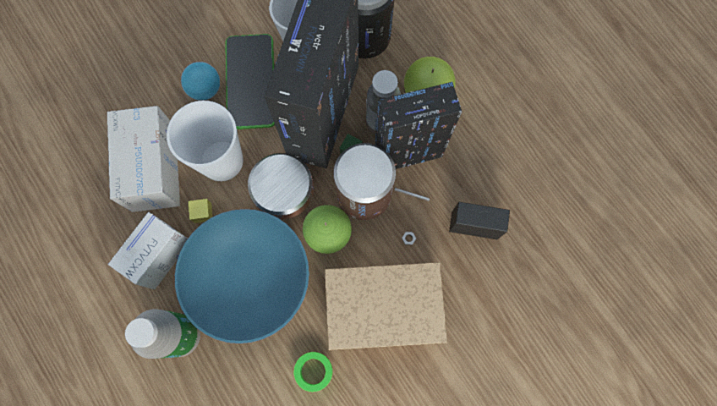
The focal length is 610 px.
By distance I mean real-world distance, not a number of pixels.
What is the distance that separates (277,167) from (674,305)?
0.549 m

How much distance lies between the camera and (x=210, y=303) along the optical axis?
2.564 feet

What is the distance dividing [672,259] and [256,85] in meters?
0.612

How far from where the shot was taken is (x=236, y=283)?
0.795 meters

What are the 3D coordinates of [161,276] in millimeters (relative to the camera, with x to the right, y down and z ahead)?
(-257, 95, 788)

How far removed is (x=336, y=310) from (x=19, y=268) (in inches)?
17.00

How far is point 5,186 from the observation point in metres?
0.830

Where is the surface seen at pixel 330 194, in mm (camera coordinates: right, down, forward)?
(-39, -12, 827)

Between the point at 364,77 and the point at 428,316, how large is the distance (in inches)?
13.90

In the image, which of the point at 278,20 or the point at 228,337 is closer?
the point at 228,337

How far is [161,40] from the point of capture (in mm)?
881

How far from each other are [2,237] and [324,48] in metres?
0.518

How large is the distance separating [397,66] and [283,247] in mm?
307

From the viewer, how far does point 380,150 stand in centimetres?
72.6

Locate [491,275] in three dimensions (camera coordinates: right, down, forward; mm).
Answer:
(176, 96, 801)

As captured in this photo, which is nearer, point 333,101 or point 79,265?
point 333,101

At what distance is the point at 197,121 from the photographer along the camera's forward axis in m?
0.774

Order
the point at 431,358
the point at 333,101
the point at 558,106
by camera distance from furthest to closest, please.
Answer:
the point at 558,106
the point at 431,358
the point at 333,101

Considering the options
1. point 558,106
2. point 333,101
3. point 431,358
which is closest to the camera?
point 333,101

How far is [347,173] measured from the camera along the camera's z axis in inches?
28.32

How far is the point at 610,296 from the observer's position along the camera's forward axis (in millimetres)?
795

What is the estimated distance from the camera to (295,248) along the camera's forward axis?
30.70 inches
